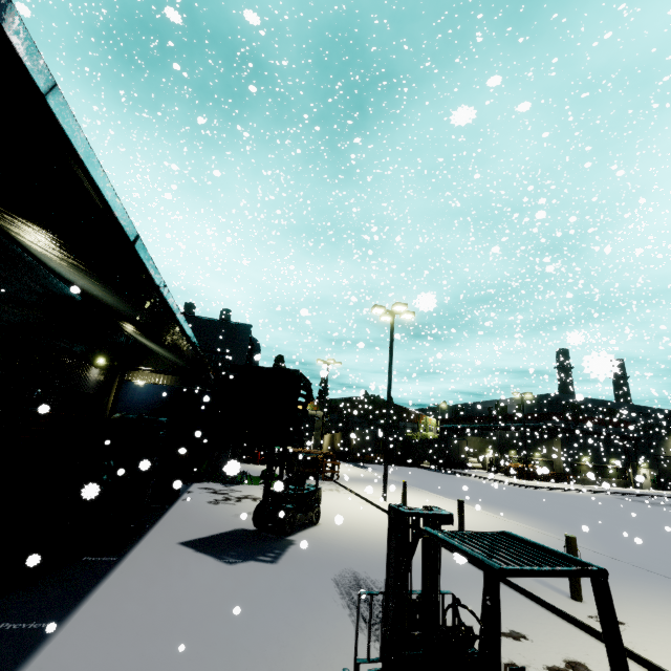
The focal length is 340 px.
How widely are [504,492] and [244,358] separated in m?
23.3

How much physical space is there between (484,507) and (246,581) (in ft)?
54.0

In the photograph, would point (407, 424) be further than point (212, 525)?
Yes

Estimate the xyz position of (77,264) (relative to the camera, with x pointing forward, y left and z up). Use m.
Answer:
(8.53, 6.57, 1.80)

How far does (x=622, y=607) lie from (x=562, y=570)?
738cm

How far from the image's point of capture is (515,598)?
702 centimetres

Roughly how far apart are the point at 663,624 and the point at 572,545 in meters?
1.61

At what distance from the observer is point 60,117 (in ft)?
10.2

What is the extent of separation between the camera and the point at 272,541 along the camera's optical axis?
360 inches

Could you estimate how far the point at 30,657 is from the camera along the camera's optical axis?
4.02 meters

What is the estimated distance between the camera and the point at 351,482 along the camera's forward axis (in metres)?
21.8

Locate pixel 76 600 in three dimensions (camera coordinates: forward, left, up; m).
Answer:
(5.35, 4.14, -4.22)

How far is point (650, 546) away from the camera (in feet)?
43.7

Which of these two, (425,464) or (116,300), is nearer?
(116,300)

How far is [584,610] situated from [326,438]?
45375 millimetres

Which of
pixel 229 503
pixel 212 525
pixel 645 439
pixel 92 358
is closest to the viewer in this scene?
pixel 212 525

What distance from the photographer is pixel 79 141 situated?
3.41 meters

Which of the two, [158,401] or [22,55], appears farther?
[158,401]

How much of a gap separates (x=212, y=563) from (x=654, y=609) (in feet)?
30.0

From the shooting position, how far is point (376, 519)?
12.9 m

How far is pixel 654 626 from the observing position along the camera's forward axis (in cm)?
603

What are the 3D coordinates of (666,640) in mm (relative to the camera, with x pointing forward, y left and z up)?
(5586, -5507, -5071)

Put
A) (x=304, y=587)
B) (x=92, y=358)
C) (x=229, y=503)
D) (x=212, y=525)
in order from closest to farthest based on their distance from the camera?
1. (x=304, y=587)
2. (x=212, y=525)
3. (x=229, y=503)
4. (x=92, y=358)
